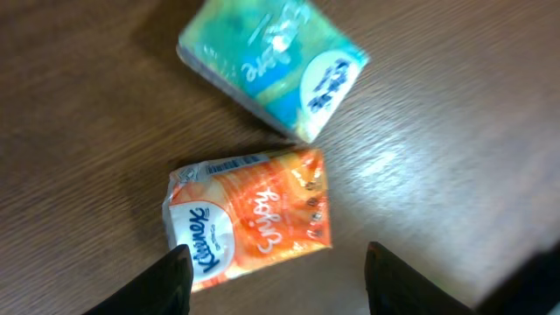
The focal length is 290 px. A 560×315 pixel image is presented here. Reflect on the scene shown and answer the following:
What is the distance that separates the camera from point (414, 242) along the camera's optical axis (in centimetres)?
20.0

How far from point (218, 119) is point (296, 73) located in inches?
1.89

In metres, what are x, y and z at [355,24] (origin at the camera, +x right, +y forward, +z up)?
(0.044, 0.167, 0.079)

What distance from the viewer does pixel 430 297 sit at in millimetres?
60

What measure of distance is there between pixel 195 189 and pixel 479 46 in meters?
0.22

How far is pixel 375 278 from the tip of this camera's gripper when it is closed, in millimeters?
31

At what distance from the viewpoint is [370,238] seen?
187mm

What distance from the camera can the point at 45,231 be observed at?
0.422 ft

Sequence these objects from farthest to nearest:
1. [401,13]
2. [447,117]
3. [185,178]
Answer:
[447,117], [401,13], [185,178]

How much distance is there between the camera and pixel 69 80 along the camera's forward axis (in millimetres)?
125

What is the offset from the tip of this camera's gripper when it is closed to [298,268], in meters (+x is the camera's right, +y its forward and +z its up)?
(0.012, 0.077, -0.033)

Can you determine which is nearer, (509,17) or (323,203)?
(323,203)

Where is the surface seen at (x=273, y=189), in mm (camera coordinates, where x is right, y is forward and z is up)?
(-4, 133, -15)

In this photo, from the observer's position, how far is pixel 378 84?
0.581 feet

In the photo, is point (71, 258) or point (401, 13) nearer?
point (71, 258)

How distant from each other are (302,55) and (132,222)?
4.52 inches

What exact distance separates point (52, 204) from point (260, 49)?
11.7 centimetres

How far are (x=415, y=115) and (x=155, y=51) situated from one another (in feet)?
0.53

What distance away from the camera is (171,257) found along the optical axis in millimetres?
81

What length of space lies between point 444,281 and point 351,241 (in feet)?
0.30

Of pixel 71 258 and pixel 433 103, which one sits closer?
pixel 71 258

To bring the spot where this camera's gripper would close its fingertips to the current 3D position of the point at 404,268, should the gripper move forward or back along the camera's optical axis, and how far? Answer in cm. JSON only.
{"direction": "back", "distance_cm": 2.2}

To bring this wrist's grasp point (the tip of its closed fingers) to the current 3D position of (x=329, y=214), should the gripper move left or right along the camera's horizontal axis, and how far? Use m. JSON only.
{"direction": "right", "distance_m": 0.031}

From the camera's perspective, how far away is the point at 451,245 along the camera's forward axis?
0.21 metres

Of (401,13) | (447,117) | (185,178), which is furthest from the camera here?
(447,117)

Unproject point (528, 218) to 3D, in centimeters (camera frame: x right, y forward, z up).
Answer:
(20.9, 23.8, -5.1)

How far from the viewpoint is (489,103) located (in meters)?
0.21
